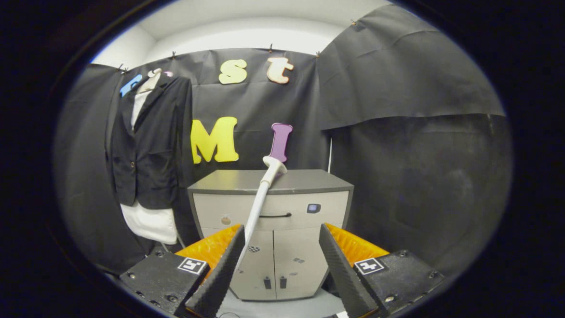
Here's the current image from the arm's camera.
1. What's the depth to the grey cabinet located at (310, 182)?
49.9 cm
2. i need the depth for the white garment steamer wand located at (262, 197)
37.2 cm
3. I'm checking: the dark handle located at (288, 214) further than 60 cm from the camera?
no
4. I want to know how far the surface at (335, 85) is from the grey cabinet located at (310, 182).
64.1 cm
